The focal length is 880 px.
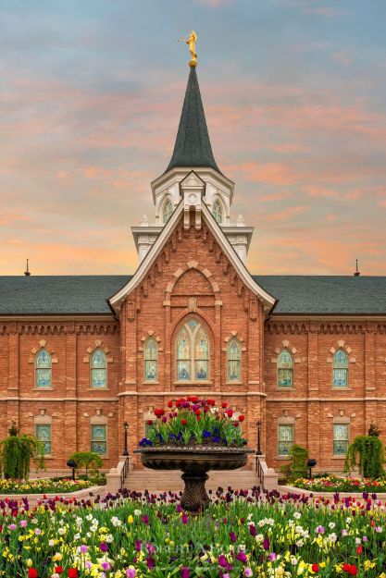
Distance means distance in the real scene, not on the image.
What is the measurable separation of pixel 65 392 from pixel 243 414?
31.3ft

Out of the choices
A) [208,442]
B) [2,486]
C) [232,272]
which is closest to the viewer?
[208,442]

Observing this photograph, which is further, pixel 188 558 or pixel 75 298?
pixel 75 298

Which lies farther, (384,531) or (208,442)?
(208,442)

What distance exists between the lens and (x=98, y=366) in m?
43.2

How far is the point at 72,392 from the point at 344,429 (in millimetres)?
13442

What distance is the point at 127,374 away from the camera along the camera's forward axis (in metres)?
39.2

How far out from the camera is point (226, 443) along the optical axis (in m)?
17.4

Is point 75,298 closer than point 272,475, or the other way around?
point 272,475

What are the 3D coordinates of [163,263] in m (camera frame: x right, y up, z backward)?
(-1.34, 1.17, -39.66)

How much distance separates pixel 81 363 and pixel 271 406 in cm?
953

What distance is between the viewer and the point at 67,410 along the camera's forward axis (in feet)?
140

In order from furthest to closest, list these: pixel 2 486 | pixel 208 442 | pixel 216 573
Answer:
pixel 2 486, pixel 208 442, pixel 216 573

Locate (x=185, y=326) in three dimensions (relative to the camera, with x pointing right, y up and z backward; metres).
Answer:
(-0.34, -1.73, -39.88)

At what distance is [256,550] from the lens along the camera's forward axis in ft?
38.1

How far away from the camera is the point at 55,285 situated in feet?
156

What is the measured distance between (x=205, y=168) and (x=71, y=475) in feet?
64.7

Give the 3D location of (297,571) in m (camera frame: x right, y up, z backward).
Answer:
(1.26, -3.40, -10.57)

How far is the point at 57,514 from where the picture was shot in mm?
13836

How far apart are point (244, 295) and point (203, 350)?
315 cm

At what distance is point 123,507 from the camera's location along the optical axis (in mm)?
14320

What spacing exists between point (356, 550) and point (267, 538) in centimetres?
119

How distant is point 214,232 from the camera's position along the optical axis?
39281 millimetres
